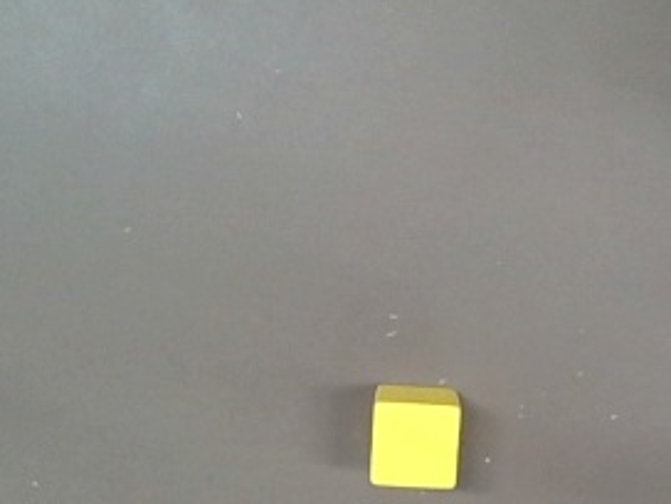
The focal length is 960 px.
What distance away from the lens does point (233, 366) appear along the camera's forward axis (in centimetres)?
59.8

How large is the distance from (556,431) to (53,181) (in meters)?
0.339

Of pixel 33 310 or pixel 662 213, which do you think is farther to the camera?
pixel 33 310

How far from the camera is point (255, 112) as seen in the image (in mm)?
586

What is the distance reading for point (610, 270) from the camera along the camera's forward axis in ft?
1.865

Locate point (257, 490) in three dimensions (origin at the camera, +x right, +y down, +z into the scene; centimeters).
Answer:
(-4.8, 14.9, 60.2)

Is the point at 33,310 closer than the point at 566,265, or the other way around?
the point at 566,265

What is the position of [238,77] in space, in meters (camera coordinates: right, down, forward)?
(-0.055, -0.101, 0.586)

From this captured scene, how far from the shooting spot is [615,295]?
0.569 metres

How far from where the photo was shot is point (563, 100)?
1.853 feet

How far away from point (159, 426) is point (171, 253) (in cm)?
10.7

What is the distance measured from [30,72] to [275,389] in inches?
9.20

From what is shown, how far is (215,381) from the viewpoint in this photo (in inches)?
23.63

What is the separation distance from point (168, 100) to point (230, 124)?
0.038m

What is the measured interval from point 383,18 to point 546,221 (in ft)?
0.501

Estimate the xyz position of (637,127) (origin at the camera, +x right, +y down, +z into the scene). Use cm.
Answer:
(18.1, -7.5, 56.1)

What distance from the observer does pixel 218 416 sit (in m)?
0.602

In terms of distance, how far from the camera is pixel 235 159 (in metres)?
0.589

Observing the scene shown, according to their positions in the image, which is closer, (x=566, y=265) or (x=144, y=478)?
(x=566, y=265)

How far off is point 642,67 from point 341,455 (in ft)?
0.981

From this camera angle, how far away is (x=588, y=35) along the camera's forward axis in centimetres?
56.1
